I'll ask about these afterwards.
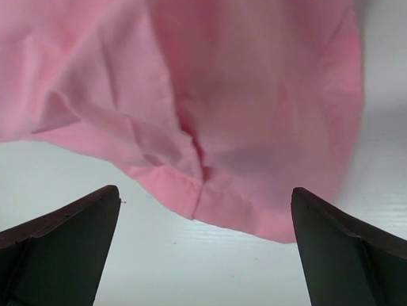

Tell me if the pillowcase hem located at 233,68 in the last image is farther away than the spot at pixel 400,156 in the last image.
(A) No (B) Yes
A

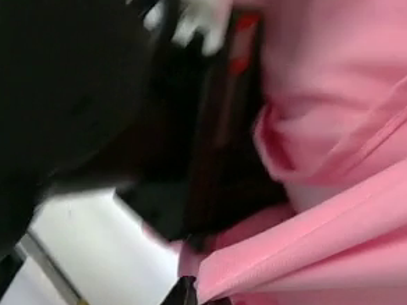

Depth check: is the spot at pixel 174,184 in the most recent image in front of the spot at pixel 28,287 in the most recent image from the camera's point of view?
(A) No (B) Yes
B

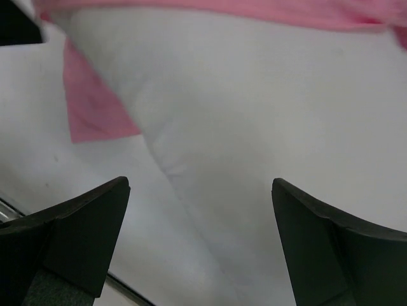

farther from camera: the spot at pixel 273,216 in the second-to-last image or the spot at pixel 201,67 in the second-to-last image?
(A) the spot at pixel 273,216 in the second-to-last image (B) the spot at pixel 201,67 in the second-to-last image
A

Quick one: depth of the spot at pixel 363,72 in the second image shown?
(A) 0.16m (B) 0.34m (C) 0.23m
C

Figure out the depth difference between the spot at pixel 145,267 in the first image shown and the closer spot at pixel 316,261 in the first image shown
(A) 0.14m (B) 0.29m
B

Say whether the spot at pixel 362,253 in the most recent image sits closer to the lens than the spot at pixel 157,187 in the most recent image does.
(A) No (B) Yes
B

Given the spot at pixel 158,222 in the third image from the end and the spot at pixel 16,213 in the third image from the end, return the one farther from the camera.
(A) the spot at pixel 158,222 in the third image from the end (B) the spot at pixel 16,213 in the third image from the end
B

